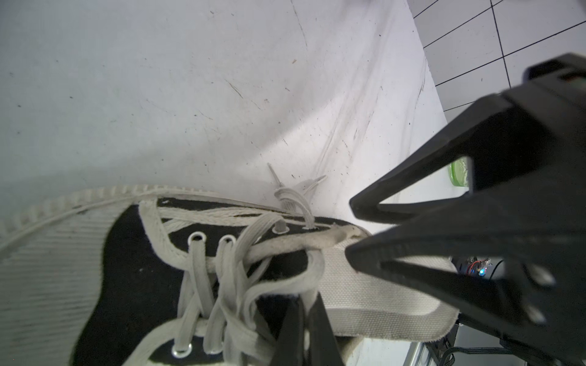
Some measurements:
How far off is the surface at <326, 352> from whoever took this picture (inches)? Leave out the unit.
2.4

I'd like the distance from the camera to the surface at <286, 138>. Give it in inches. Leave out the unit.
7.7

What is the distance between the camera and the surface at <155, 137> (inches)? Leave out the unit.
5.3

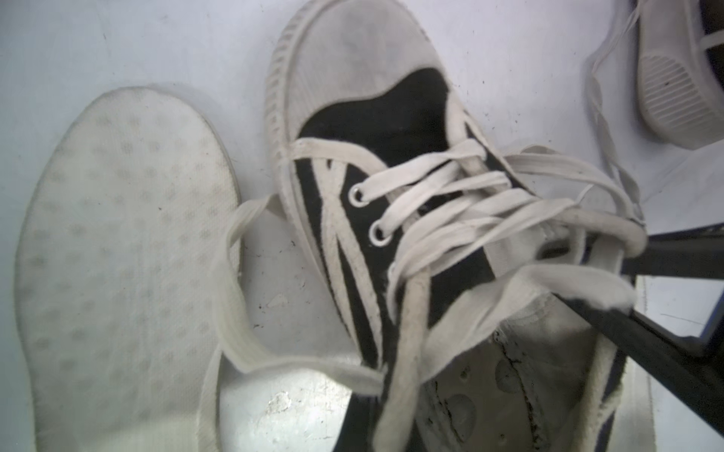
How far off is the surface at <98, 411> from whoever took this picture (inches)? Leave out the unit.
4.1

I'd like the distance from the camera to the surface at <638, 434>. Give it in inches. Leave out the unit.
7.2

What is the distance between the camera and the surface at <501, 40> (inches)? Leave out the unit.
6.8

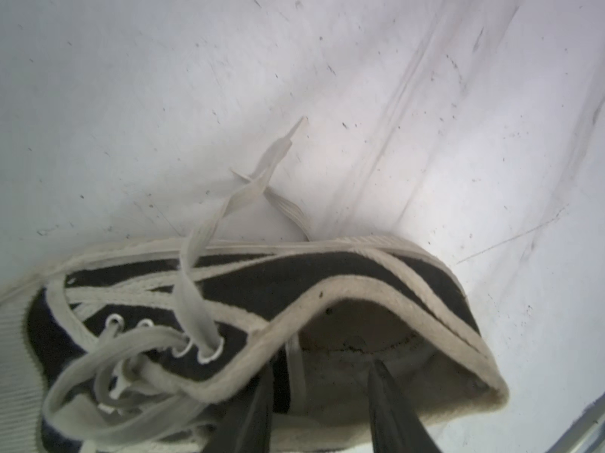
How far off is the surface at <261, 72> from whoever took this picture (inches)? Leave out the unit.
5.7

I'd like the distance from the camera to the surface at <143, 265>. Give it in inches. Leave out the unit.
4.2

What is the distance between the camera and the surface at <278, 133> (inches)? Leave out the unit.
5.8

